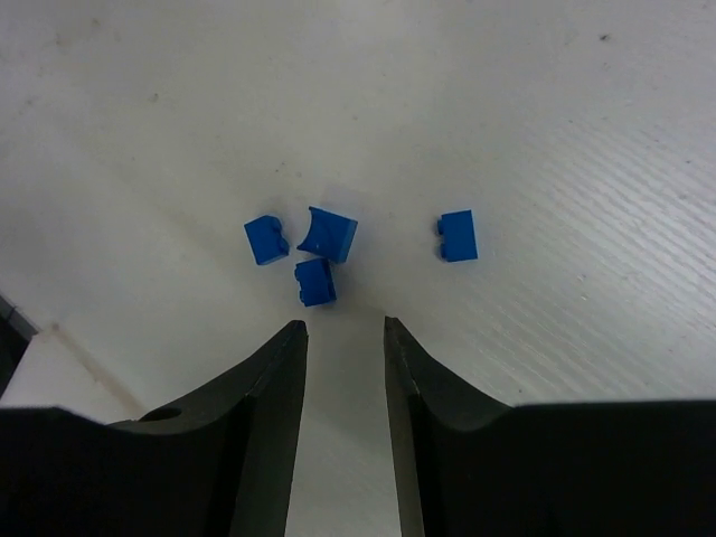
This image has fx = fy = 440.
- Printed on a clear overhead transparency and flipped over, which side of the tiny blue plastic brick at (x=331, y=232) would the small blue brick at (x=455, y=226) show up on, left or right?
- Left.
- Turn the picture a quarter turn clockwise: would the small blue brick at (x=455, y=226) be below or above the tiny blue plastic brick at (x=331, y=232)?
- Below.
